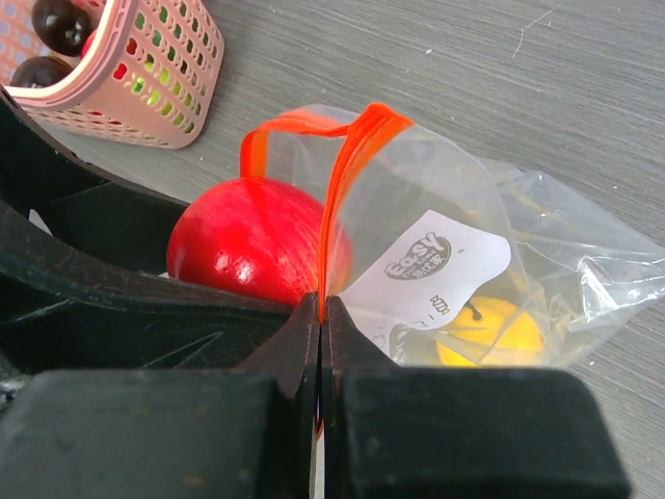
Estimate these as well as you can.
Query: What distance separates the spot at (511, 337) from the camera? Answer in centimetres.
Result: About 33.3 centimetres
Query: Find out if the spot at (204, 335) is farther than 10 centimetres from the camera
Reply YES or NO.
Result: YES
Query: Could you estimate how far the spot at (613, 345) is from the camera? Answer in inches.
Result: About 13.3 inches
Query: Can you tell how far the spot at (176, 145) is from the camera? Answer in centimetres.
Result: About 44.6 centimetres
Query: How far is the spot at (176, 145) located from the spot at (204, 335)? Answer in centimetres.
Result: About 37.1 centimetres
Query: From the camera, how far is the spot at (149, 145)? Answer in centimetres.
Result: About 45.0 centimetres
